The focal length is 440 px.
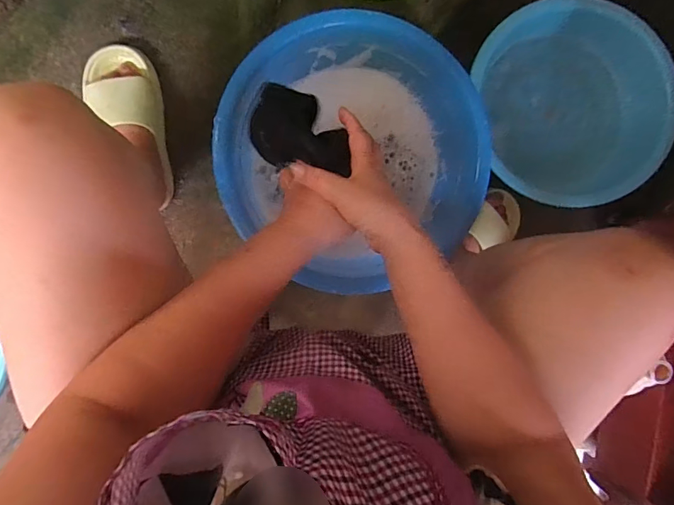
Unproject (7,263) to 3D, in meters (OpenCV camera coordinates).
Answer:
(-0.212, 0.007, 0.286)

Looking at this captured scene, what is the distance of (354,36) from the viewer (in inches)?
24.70

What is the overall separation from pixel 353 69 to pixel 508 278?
439 mm

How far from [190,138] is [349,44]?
0.984ft

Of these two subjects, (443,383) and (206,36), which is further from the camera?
(206,36)

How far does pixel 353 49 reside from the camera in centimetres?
65.2

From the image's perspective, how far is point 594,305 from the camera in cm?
37.4

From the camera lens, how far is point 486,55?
0.709m

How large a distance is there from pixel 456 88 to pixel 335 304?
42.5cm

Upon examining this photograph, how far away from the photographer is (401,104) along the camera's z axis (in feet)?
2.372

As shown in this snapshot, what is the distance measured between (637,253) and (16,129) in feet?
1.512

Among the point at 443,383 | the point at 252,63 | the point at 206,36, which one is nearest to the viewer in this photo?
the point at 443,383

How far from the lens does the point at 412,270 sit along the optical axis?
37.1 centimetres

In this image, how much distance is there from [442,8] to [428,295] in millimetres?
602

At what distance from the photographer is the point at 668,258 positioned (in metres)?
0.346

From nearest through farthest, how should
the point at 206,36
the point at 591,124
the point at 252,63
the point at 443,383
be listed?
the point at 443,383, the point at 252,63, the point at 206,36, the point at 591,124

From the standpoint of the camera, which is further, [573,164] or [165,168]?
[573,164]

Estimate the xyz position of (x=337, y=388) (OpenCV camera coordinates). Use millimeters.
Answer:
(0, 105, 337)

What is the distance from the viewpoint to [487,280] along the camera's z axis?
0.479m

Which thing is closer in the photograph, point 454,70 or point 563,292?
point 563,292

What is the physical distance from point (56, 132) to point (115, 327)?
14.0 centimetres

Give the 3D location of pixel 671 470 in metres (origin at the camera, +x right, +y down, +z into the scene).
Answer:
(0.530, 0.344, 0.681)

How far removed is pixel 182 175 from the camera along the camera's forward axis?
0.732 metres
